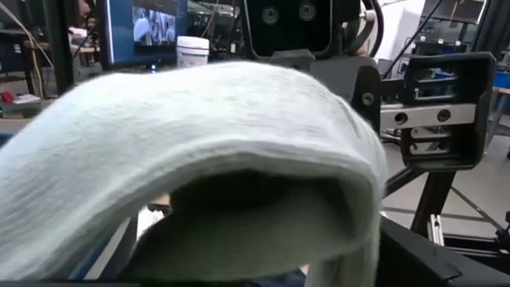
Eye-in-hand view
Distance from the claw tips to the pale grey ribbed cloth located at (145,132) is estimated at 6.9 cm.
